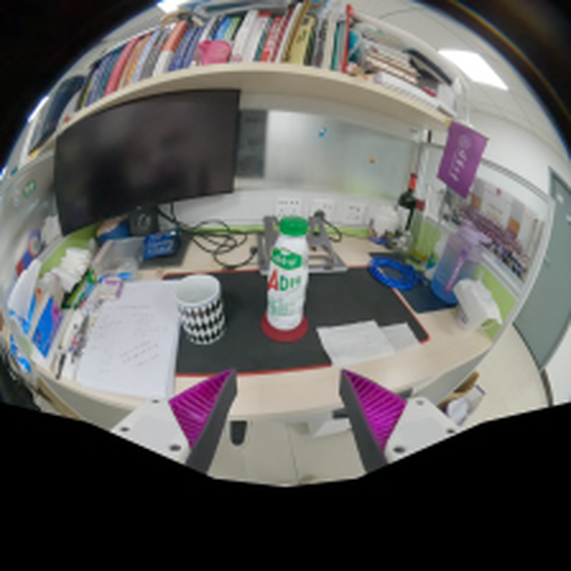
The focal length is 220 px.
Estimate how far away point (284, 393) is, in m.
0.30
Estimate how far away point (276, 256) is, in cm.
32.8
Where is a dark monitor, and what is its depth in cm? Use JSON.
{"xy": [149, 159], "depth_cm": 41.8}
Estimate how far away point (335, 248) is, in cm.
70.5
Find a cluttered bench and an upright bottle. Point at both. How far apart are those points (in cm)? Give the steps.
Cluttered bench: at (307, 383), depth ≈ 32.1 cm
Upright bottle: at (289, 279), depth ≈ 34.1 cm
Gap in the image plane ≈ 16.4 cm
Depth gap = 34.1 - 32.1 = 2.0 cm
Distance = √(gap in the image plane² + depth gap²) = √(16.4² + 2.0²) = 16.5 cm
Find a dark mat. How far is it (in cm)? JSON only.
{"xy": [307, 353], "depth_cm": 36.9}
